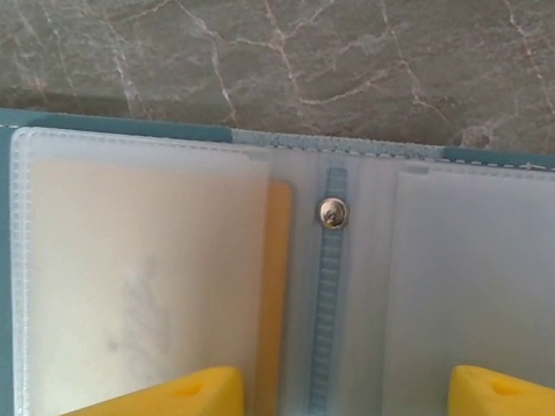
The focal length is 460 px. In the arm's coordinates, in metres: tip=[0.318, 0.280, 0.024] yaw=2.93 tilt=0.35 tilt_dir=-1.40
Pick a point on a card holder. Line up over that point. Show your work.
Card holder: pixel (549, 162)
Spot straight below the gripper: (346, 386)
Error right in the picture ≈ 0.039 m
Error up in the picture ≈ 0.046 m
Picture right, in the arm's axes = (cos(yaw), sin(yaw)) = (cos(2.93), sin(2.93)) = (-0.978, 0.210)
Picture up, in the arm's axes = (-sin(yaw), cos(yaw)) = (-0.210, -0.978)
Move = error right * picture right + error up * picture up = 0.039 * (-0.978, 0.210) + 0.046 * (-0.210, -0.978) = (-0.048, -0.037) m
Goal = tip + move = (0.318, 0.280) + (-0.048, -0.037) = (0.270, 0.243) m
Length of the move = sqrt((-0.048)^2 + (-0.037)^2) = 0.061 m
Lined up to begin with (within 0.02 m)? 0.061 >= 0.02, so no
